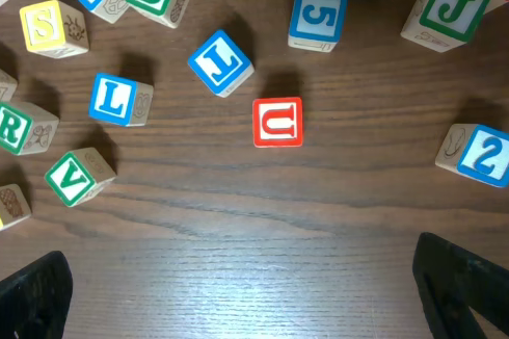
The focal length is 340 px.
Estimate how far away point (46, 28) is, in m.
0.226
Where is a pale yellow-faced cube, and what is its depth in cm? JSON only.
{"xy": [52, 21], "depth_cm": 22.5}
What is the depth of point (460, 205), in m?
0.225
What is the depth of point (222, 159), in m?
0.247
